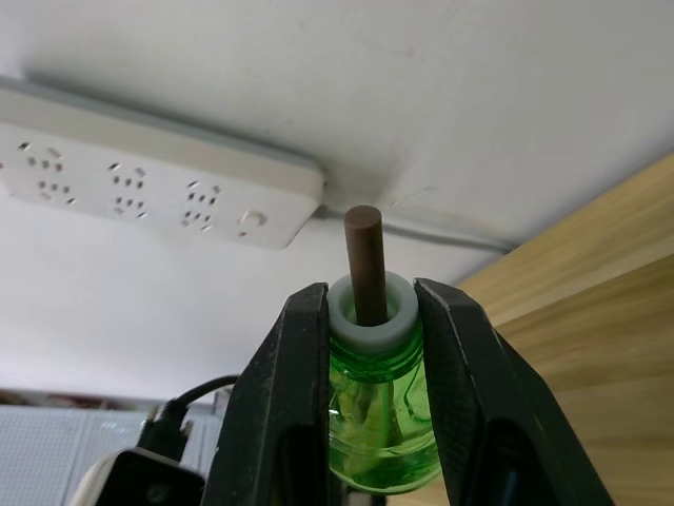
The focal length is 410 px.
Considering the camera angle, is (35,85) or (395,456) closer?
(395,456)

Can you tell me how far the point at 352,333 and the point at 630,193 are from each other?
0.778 ft

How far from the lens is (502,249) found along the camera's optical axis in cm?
36.3

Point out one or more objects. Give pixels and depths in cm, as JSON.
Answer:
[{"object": "brown wick", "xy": [363, 254], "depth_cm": 8.1}]

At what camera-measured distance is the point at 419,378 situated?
0.095 m

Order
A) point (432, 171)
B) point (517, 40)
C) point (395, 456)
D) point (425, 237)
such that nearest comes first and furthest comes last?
point (395, 456), point (517, 40), point (432, 171), point (425, 237)

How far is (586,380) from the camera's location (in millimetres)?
243

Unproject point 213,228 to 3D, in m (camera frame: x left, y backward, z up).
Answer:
(0.082, -0.271, 0.019)

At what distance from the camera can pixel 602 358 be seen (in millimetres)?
235

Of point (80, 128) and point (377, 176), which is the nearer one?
point (80, 128)

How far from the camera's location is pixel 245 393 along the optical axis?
6.5 centimetres

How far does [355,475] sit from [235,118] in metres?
0.195

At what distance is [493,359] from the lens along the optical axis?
6.7 centimetres

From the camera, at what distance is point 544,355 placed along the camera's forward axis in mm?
276

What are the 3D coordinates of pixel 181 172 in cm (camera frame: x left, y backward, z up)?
(8.4, -22.0, 4.5)

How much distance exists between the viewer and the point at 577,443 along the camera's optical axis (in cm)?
6.0

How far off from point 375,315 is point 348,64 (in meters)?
0.151

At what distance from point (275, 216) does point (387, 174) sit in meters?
0.079
